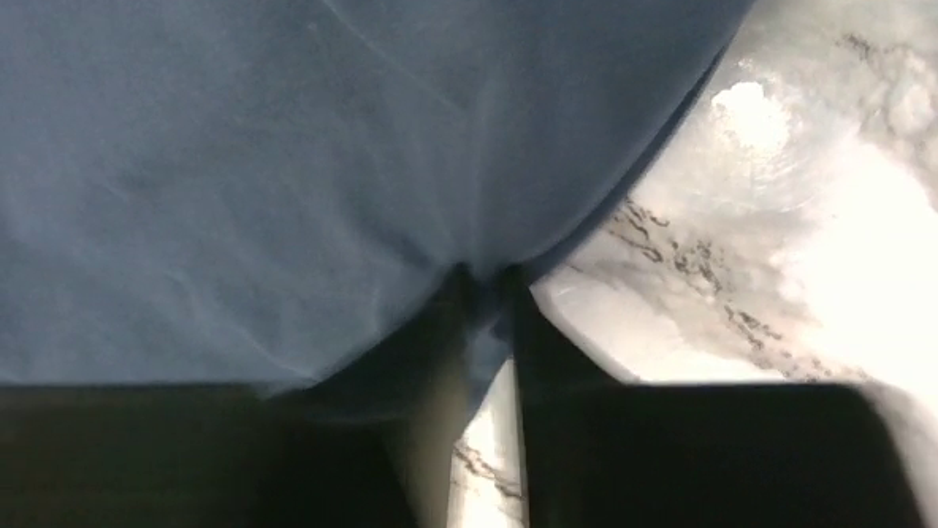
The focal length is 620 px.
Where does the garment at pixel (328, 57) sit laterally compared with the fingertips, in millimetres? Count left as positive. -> 33
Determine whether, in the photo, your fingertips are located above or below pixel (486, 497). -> above
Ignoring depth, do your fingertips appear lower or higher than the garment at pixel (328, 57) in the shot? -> lower
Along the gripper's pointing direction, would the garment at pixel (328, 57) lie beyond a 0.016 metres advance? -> yes
